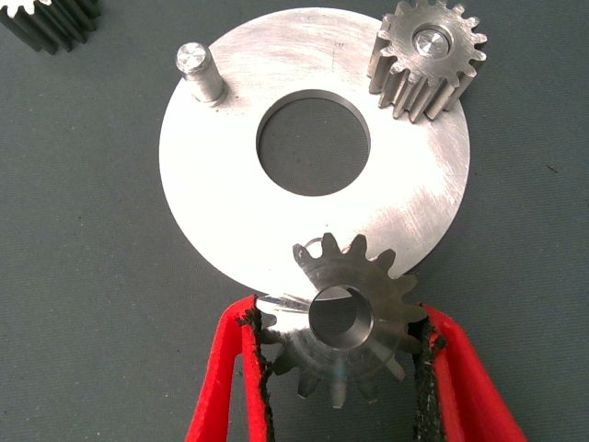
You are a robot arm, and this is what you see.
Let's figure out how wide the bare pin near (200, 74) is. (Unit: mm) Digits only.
13
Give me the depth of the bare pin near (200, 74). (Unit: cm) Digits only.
13.6
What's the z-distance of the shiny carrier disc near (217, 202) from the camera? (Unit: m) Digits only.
0.151
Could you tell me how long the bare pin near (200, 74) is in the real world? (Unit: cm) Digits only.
2.7
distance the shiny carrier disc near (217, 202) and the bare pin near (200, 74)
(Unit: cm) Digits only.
5.0
